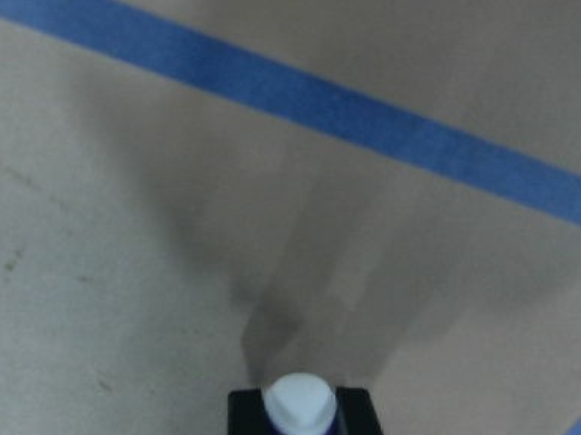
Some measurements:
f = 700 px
Pixel (261, 49) is at a depth of 12.2 centimetres.
From the lens, pixel (21, 8) is about 11.4 centimetres away.
From the lens, pixel (258, 106) is about 12.8 centimetres away.
The camera is separated from pixel (304, 205) by 14.1 centimetres.
From the lens, pixel (213, 49) is about 12.1 centimetres away.
The range from the camera to pixel (182, 40) is 12.0 centimetres.
Pixel (164, 168) lies at roughly 13.3 centimetres from the camera.
As the crow flies, pixel (213, 49) to pixel (304, 205) is 3.7 centimetres.
